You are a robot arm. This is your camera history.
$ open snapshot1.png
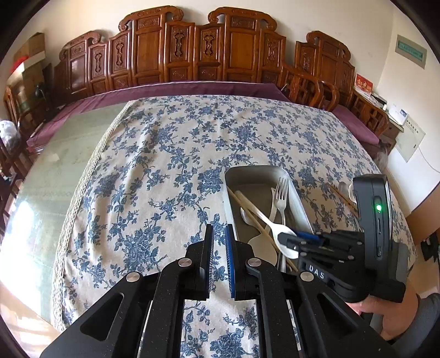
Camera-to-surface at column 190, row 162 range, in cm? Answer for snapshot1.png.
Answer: Roughly 37.2 cm.
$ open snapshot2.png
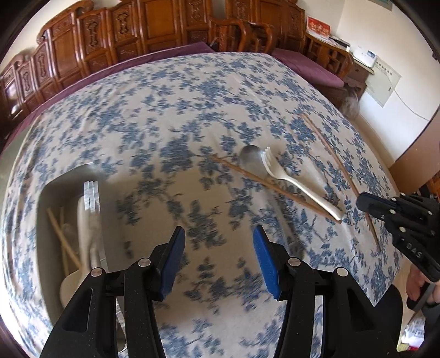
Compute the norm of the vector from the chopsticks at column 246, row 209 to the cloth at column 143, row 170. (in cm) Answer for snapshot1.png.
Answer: Somewhere around 23.7 cm.
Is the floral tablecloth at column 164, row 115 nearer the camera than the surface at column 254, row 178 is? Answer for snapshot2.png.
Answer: Nope.
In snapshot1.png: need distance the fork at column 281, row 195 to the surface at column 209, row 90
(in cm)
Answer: About 90.2 cm, straight-line.
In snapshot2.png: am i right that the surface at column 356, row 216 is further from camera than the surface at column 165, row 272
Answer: Yep.
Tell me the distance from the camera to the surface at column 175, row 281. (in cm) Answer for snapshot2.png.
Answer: Estimated at 15.7 cm.
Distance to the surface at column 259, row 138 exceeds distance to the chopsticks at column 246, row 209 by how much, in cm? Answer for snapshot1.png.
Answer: Roughly 17.2 cm.
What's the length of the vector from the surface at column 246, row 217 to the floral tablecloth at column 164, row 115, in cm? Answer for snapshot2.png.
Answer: 22.4 cm
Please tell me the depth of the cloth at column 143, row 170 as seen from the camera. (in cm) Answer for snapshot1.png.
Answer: 34.8 cm or so.
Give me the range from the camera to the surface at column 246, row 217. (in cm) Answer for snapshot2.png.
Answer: 19.6 cm or so.
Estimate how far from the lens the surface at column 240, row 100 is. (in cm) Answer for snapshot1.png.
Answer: 60.7 cm or so.
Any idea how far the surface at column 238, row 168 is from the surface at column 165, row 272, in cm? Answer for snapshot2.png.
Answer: 17.5 cm
